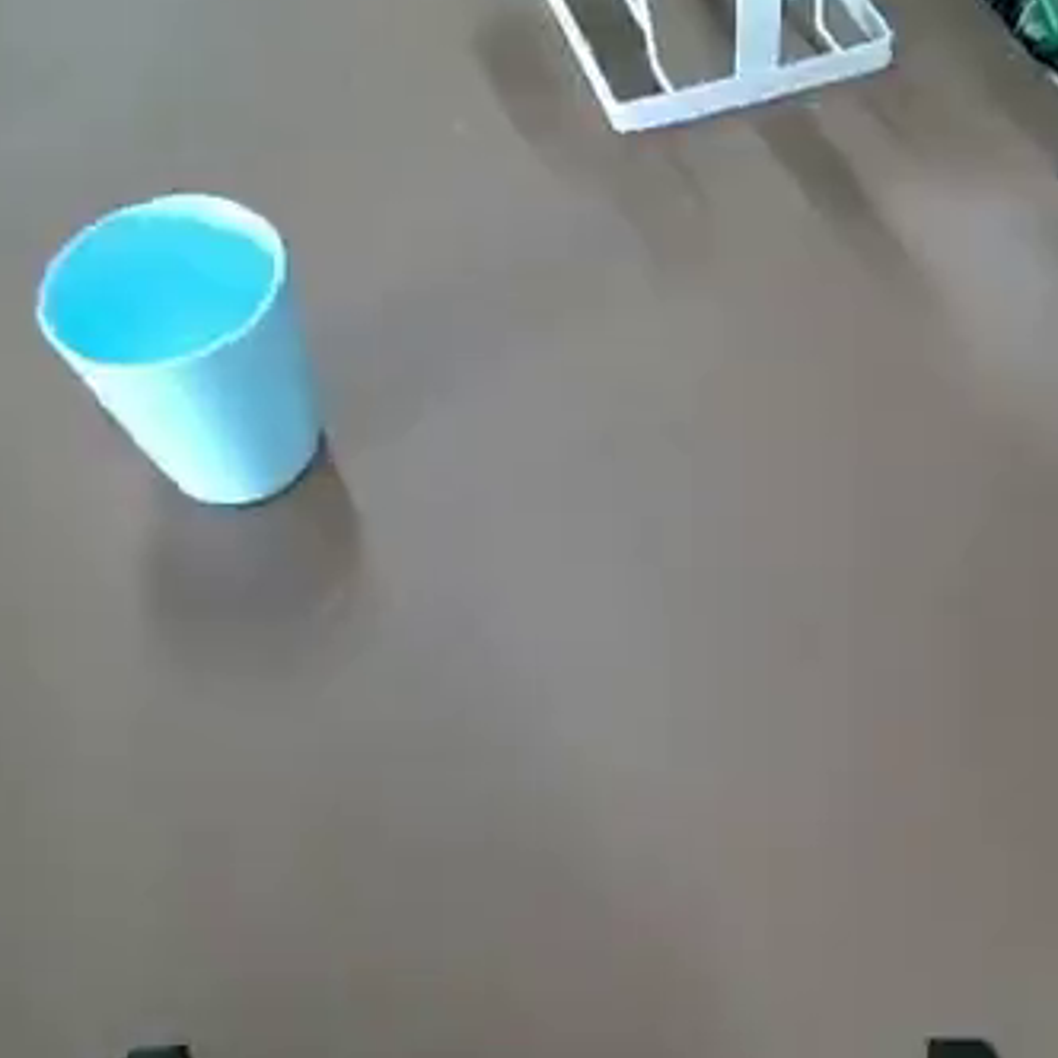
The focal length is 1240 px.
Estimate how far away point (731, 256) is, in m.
0.497
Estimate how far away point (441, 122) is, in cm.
55.0
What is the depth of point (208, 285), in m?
0.429
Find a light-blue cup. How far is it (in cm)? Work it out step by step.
Pixel: (167, 307)
Edge pixels: (106, 219), (308, 461)
Apparent span = √((308 - 106)² + (461 - 219)²) = 315 px
Physical span ≈ 10.1 cm
Distance = focal length · physical span / apparent span = 1240 · 10.1 / 315 = 39.8 cm
